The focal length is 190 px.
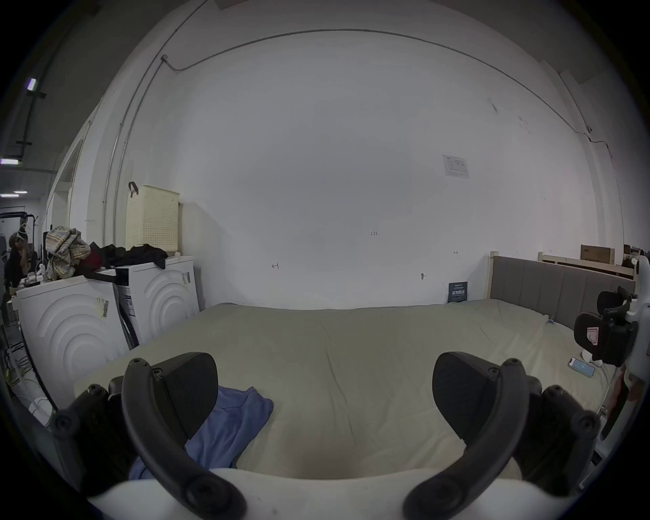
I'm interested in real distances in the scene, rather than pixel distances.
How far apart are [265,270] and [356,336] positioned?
2.473 feet

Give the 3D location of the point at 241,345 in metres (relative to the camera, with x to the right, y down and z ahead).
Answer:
(-0.340, 0.343, 0.684)

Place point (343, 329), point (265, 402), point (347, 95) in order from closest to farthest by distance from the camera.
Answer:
point (265, 402) < point (343, 329) < point (347, 95)

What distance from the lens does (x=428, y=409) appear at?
13.42 inches

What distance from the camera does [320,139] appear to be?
1.139 meters

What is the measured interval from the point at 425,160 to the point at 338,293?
1099 mm

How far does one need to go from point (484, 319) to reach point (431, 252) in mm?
566

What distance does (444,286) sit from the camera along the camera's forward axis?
3.853 ft

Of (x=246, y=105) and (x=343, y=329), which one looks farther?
(x=246, y=105)

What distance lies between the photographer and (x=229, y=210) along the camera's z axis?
1.224 metres

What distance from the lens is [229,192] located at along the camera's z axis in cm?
121.2

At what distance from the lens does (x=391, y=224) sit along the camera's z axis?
1164 mm

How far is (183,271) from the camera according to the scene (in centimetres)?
103.1

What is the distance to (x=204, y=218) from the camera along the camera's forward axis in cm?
124.2

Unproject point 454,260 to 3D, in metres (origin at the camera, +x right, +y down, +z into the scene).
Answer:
(0.903, -0.003, 1.155)

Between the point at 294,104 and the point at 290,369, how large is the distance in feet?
5.356

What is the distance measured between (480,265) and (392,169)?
0.969 meters

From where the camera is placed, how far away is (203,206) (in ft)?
4.048

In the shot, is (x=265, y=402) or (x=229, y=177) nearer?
(x=265, y=402)

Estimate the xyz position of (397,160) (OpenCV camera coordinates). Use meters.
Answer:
(0.485, -0.673, 1.120)

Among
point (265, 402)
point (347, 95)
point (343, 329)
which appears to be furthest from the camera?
point (347, 95)

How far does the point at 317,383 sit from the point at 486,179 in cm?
174.2

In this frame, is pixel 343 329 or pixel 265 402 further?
pixel 343 329
